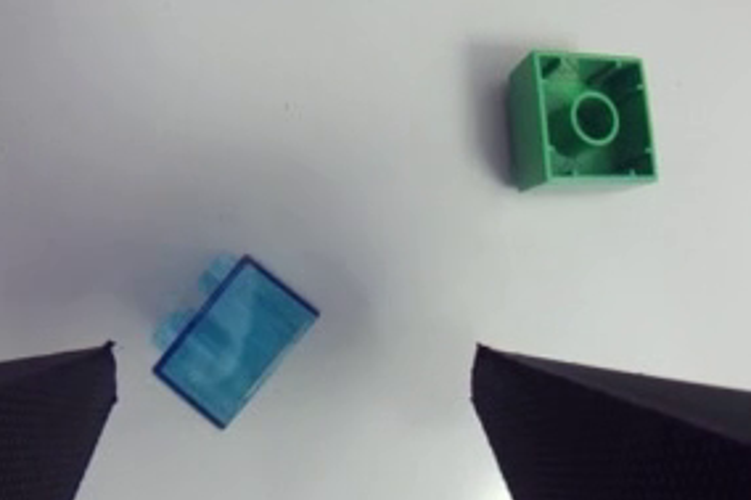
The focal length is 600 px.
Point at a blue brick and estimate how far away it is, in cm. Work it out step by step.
Pixel: (239, 337)
Edge pixels: (178, 396), (276, 278)
Size in the image = √((276 − 178)² + (396 − 278)²) = 153 px
Actual size ≈ 3.1 cm
Distance = focal length × actual size / size in the image = 600 × 3.1 / 153 = 12.2 cm
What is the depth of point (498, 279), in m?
0.148
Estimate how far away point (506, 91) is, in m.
0.153
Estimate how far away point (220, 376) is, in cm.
11.6
